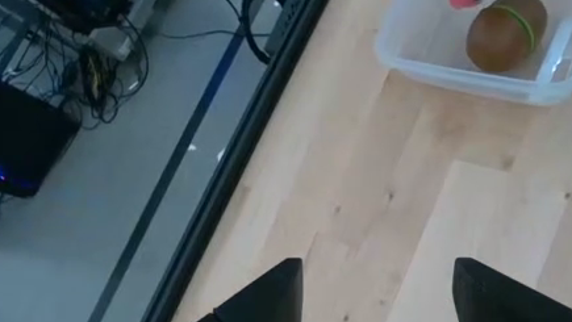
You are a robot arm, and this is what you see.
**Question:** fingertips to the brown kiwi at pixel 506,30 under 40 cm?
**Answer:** yes

